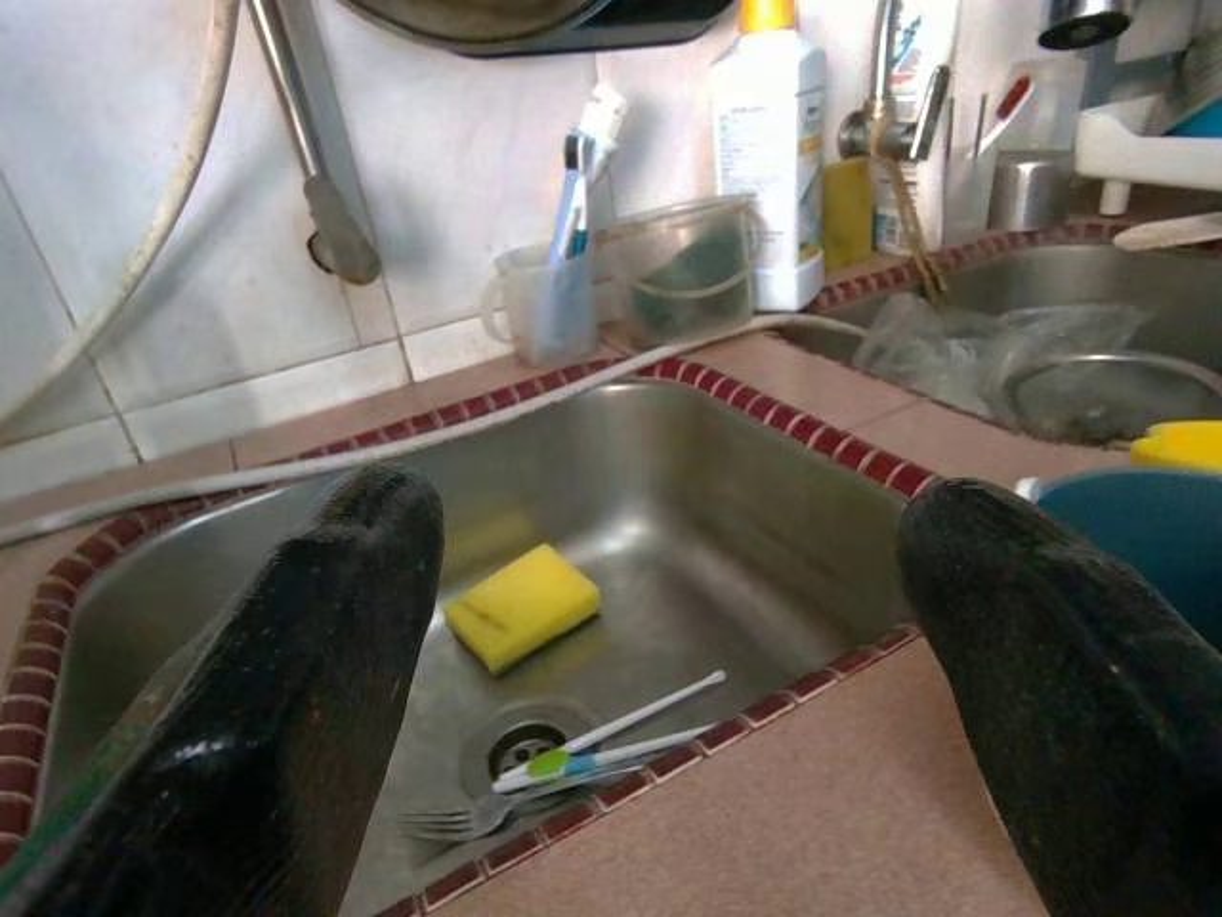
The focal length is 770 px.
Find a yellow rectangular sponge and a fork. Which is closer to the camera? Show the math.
Yellow rectangular sponge: pixel (520, 602), depth ≈ 54.4 cm
Fork: pixel (449, 824), depth ≈ 42.7 cm
Depths: 42.7 < 54.4
Closer to the camera: fork
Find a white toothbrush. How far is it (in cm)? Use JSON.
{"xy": [613, 726], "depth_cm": 46.6}
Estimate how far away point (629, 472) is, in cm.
58.2
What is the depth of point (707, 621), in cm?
53.9
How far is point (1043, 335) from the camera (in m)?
0.724
